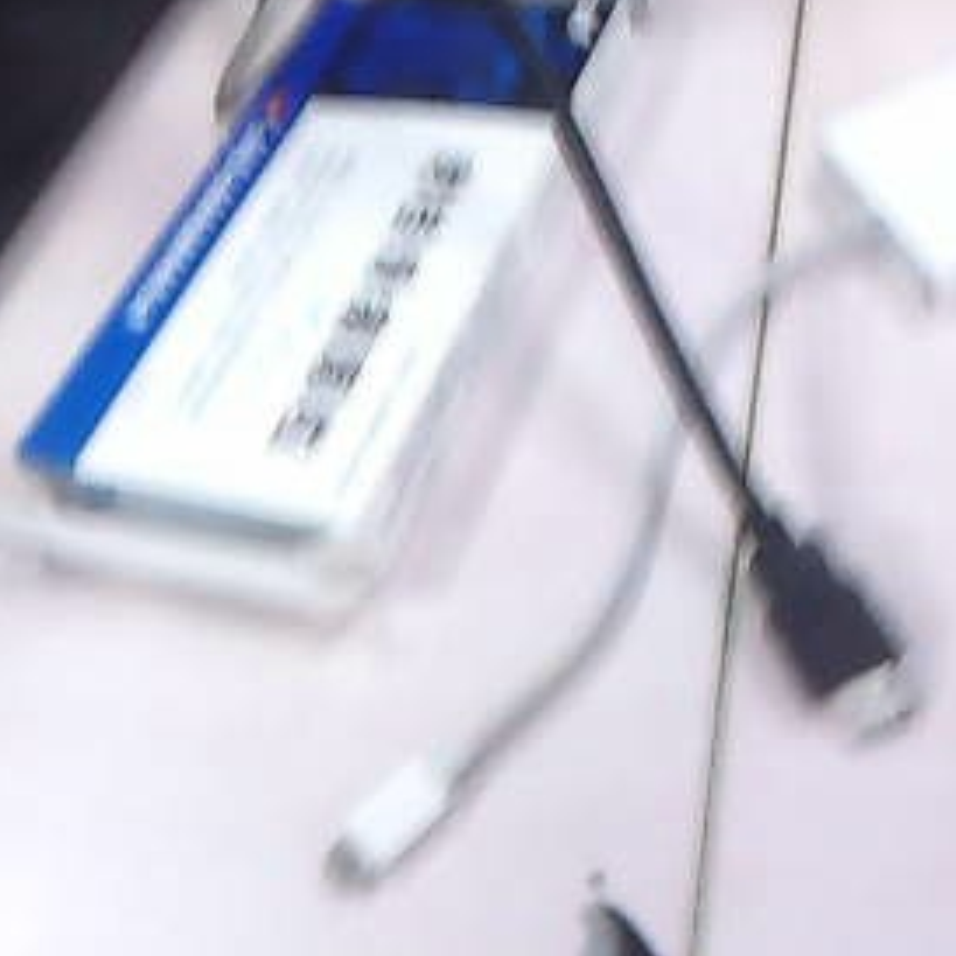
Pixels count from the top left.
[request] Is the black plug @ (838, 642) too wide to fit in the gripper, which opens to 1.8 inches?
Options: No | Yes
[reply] No
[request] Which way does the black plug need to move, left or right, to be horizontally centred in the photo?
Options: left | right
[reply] left
